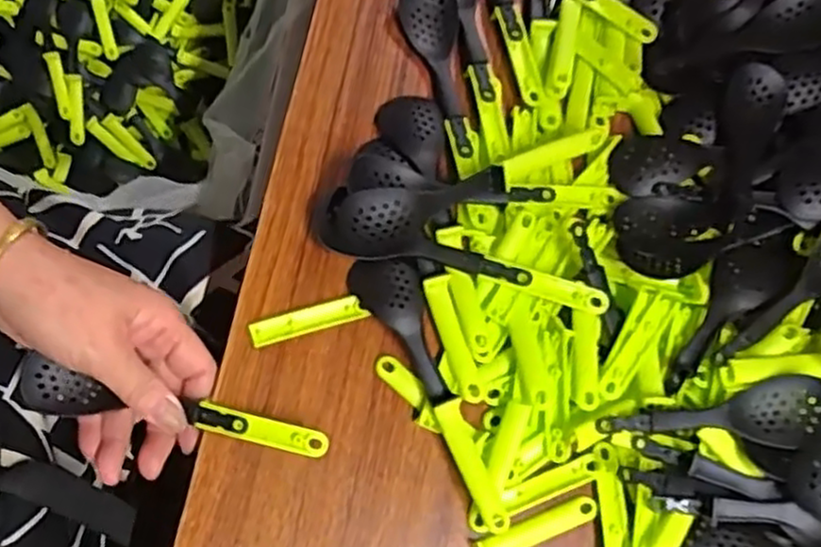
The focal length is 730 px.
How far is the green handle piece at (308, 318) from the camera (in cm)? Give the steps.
Edge pixels: (249, 342), (366, 309)
Physical size: about 7.2 cm
Apparent size = sqrt((366 - 249)^2 + (342 - 309)^2) = 122 px
Distance = focal length * physical size / apparent size = 730 * 7.2 / 122 = 43.1 cm
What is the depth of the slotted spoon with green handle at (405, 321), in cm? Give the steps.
Edge pixels: (354, 262), (507, 525)
Physical size: about 17.6 cm
Apparent size = sqrt((507 - 354)^2 + (525 - 262)^2) = 304 px
Distance = focal length * physical size / apparent size = 730 * 17.6 / 304 = 42.3 cm
